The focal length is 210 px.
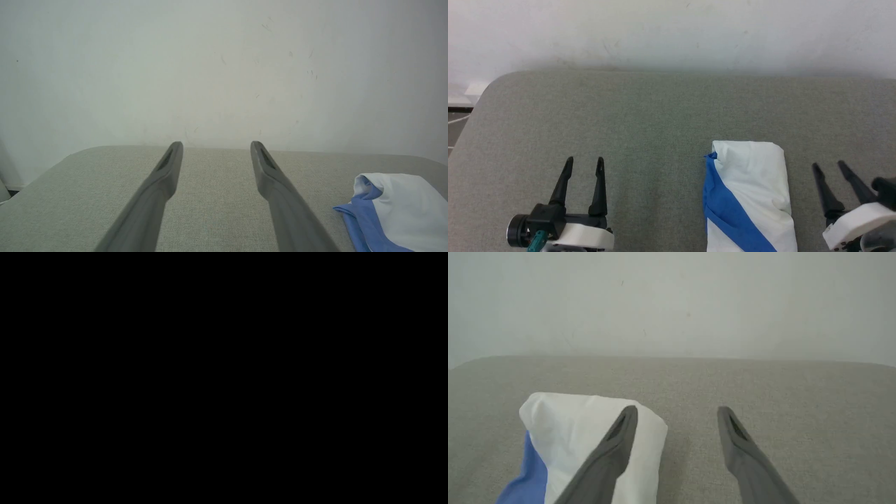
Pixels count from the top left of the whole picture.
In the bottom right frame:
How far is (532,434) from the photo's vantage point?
19.9 centimetres

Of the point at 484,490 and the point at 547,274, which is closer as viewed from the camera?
the point at 484,490

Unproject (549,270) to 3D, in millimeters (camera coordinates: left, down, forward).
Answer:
(302, -264, 527)

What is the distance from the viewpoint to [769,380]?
1.079 ft

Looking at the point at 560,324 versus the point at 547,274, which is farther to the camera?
the point at 560,324

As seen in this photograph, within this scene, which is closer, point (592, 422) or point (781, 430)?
point (592, 422)

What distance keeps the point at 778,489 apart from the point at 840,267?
1.659 feet

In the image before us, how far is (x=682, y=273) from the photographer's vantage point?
1.523 ft

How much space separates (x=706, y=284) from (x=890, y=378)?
1.238ft

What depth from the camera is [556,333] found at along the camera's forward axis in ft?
2.166

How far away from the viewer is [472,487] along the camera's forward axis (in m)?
0.235

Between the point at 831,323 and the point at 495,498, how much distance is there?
0.653 meters

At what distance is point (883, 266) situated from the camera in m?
0.374

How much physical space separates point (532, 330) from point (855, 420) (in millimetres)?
818

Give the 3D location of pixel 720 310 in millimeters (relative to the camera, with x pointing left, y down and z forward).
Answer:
(-115, -159, 498)

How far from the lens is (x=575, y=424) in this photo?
189 mm

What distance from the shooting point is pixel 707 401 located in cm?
29.8

